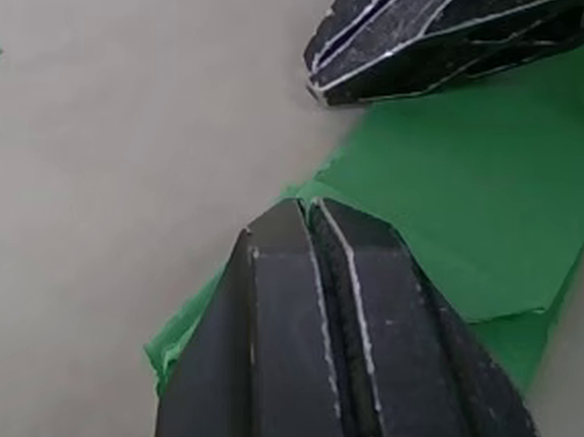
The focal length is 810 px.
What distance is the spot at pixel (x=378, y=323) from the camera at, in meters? roughly 0.067 meters
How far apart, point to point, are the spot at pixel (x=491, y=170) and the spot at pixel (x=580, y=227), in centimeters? roughly 1.5 centimeters
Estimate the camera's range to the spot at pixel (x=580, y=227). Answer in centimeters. roughly 12.0 centimeters
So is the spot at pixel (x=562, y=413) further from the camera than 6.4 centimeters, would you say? yes
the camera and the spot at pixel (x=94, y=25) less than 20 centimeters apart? yes
